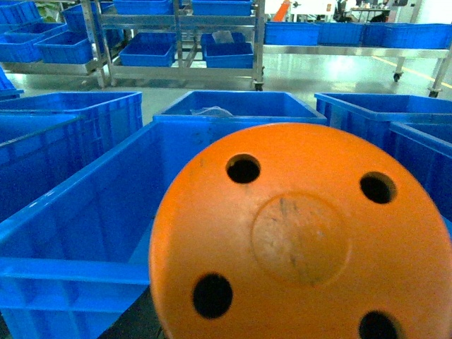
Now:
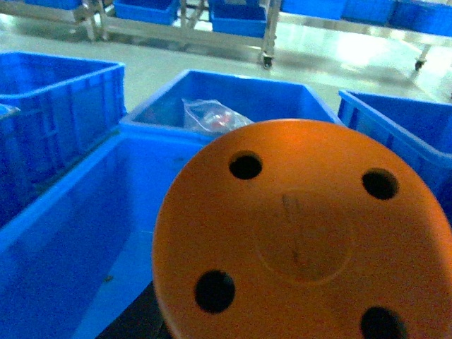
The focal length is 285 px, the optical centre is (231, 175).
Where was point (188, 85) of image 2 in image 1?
[193, 100]
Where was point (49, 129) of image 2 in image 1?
[96, 135]
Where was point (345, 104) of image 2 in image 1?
[321, 103]
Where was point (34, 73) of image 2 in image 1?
[71, 107]
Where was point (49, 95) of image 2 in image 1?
[96, 111]
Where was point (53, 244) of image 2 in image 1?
[129, 170]
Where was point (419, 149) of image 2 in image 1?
[365, 114]
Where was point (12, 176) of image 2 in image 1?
[80, 162]
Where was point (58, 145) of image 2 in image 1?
[102, 148]
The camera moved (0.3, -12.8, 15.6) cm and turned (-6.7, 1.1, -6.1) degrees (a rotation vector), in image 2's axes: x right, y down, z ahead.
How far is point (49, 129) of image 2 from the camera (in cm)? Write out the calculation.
Match in image 1: (96, 135)
Lens distortion: small
With the camera's turn undone = (96, 135) rotated by (6.7, -1.1, 6.1) degrees = (93, 85)
Disparity in x = 93 - 49 = 44 px
Pixels from centre = 93 - 231 = -138 px
Depth = (focal length * move right - pixels from centre * move ahead) / disparity = (285 * 0.3 - (-138) * 15.6) / 44 = (85.5 - (-2152.8)) / 44 = 2238.3 / 44 = 50.9 cm
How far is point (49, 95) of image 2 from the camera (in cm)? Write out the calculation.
Match in image 1: (96, 111)
Lens distortion: small
With the camera's turn undone = (96, 111) rotated by (6.7, -1.1, 6.1) degrees = (94, 59)
Disparity in x = 94 - 49 = 45 px
Pixels from centre = 94 - 231 = -137 px
Depth = (focal length * move right - pixels from centre * move ahead) / disparity = (285 * 0.3 - (-137) * 15.6) / 45 = (85.5 - (-2137.2)) / 45 = 2222.7 / 45 = 49.4 cm
